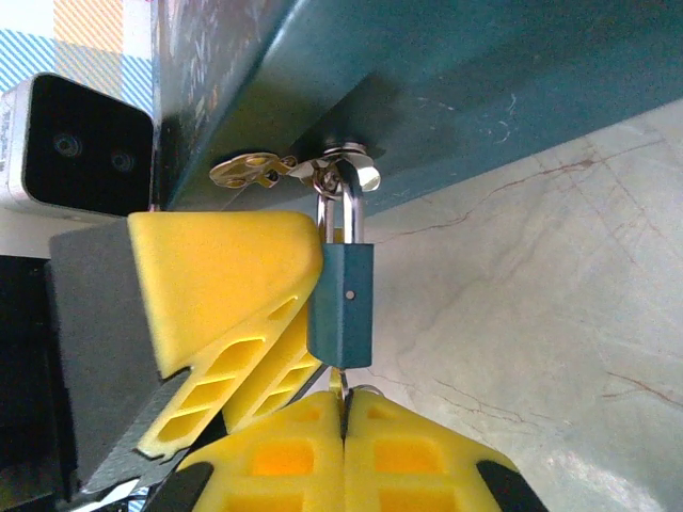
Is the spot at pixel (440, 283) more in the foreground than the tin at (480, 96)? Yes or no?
no
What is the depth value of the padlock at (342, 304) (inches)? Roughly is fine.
3 in.
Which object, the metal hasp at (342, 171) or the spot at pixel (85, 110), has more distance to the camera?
The spot at pixel (85, 110) is more distant.
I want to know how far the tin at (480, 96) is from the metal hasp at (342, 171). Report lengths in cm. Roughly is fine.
3 cm
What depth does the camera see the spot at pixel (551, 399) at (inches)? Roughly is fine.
Looks like 4 in.
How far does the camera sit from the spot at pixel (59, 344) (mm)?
Depth: 107 mm.
